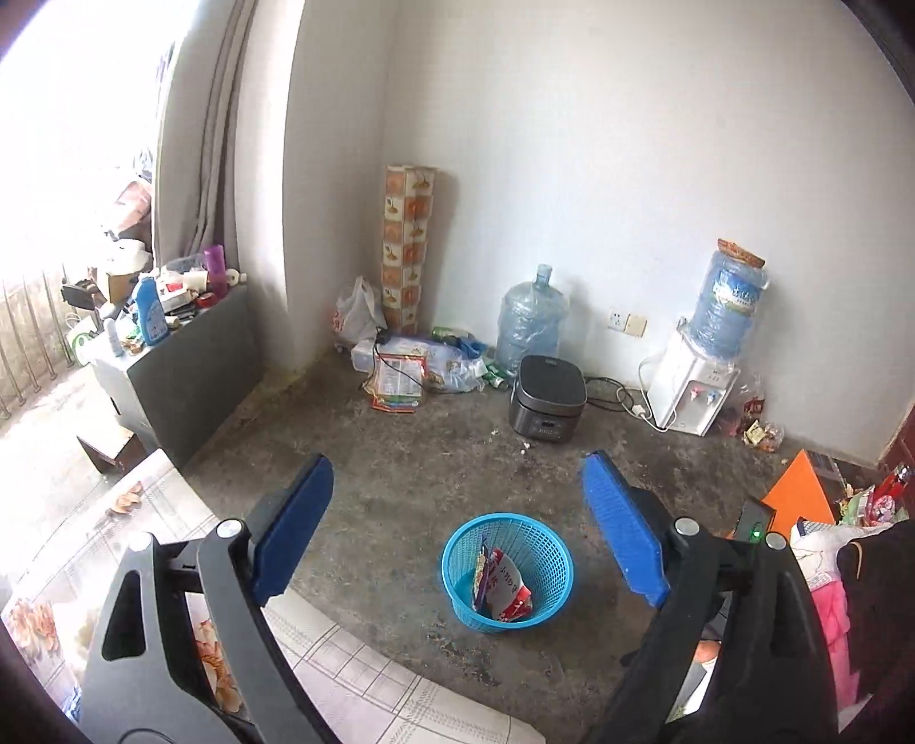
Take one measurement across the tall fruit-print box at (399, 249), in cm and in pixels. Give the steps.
Actual span ≈ 18.6 cm
Edges: (381, 248), (426, 252)
Span in the image = √((426 − 381)² + (252 − 248)²) = 45 px
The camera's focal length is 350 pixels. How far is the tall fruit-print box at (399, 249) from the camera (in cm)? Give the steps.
Distance from the camera = focal length × actual span ÷ span in the image = 350 × 18.6 ÷ 45 = 144.7 cm
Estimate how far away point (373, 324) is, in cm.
144.5
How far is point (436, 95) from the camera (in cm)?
116.5
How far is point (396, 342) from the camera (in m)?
1.410
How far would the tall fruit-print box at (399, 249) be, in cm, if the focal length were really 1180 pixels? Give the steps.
Distance from the camera = focal length × actual span ÷ span in the image = 1180 × 18.6 ÷ 45 = 487.7 cm
